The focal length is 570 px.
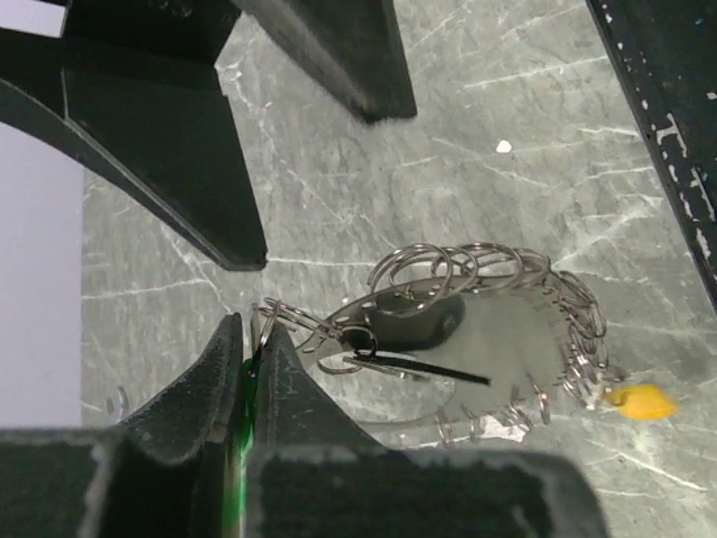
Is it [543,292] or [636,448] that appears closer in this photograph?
[543,292]

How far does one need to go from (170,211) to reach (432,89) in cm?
31.6

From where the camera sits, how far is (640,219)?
32.1cm

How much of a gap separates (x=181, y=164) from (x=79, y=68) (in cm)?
4.1

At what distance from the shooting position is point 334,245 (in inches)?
18.19

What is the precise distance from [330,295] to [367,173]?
0.331ft

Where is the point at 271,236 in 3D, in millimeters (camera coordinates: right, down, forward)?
(-81, -30, 516)

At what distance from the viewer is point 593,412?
320 millimetres

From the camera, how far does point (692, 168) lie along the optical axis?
12.17 inches

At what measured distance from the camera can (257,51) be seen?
57.9cm

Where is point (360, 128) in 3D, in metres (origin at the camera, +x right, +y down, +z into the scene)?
(0.000, -0.114, 0.464)

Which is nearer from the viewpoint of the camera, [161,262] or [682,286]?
[682,286]

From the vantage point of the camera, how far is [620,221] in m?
0.33

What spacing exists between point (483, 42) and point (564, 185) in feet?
0.40

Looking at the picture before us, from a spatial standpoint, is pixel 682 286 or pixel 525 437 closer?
pixel 682 286

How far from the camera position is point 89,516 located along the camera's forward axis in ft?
0.10

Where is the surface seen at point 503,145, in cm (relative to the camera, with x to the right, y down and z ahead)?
(9.2, -8.0, 38.0)

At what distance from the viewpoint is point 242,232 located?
0.518 ft

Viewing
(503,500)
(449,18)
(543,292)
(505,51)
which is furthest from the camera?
(449,18)

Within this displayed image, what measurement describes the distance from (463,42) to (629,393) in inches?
10.06

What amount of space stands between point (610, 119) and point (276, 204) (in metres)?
0.28

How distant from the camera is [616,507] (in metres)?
0.31

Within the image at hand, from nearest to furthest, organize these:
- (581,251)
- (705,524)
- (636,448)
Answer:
(705,524), (636,448), (581,251)
